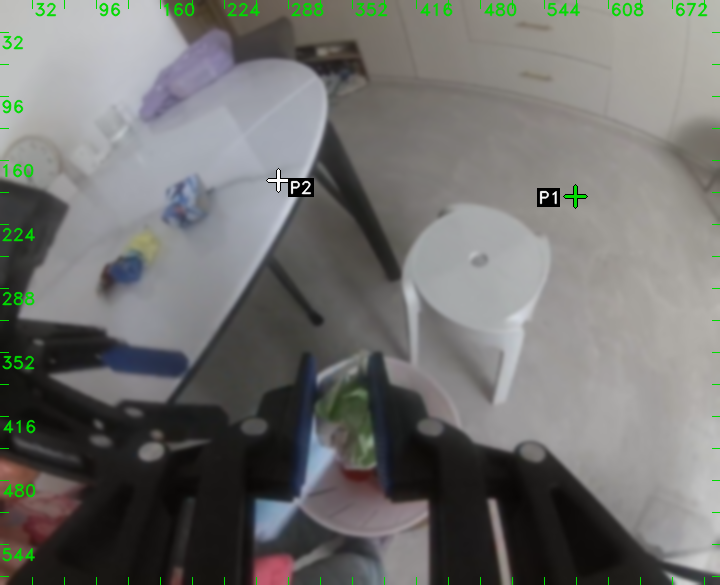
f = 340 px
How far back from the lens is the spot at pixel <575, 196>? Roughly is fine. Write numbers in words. One thousand one hundred eleven millimetres.
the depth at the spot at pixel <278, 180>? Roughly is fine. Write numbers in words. Three hundred seventy-one millimetres.
